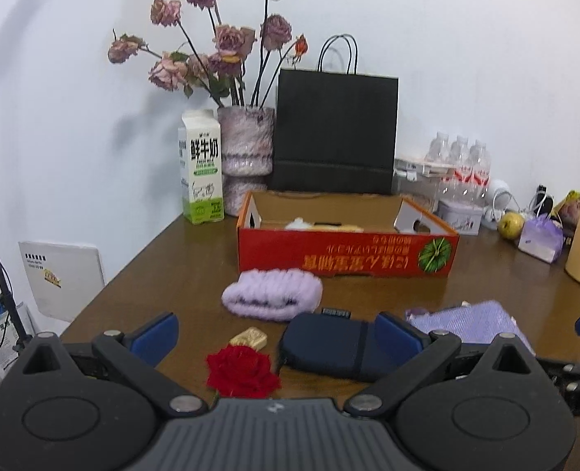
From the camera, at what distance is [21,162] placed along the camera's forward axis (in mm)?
723

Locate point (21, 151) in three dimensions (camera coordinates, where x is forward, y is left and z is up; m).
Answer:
(0.710, 0.905, 0.290)

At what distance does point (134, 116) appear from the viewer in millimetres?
692

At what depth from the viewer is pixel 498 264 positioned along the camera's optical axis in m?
0.485

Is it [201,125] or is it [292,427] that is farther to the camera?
[201,125]

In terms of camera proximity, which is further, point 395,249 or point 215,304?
point 395,249

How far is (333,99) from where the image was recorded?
1.908ft

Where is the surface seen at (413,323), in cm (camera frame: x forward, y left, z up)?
(26.7, -11.8, -8.3)

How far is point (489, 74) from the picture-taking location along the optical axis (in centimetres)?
62.1

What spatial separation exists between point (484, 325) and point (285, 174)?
48.0 centimetres

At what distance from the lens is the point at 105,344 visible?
79 millimetres

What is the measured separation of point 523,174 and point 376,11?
621mm

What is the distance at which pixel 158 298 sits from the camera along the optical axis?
1.146 feet

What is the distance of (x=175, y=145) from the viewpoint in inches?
28.42

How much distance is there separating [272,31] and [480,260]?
56.7 centimetres

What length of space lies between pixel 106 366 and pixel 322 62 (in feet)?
2.437

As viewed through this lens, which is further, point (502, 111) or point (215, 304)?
point (502, 111)

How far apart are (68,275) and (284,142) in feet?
2.802

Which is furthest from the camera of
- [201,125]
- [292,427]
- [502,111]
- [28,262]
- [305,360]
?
[28,262]

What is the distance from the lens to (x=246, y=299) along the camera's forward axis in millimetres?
313

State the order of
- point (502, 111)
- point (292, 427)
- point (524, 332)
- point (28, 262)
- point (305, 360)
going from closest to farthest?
1. point (292, 427)
2. point (305, 360)
3. point (524, 332)
4. point (502, 111)
5. point (28, 262)

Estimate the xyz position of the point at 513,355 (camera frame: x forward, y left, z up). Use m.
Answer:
(0.074, -0.073, -0.038)

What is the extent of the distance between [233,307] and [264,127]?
409 millimetres
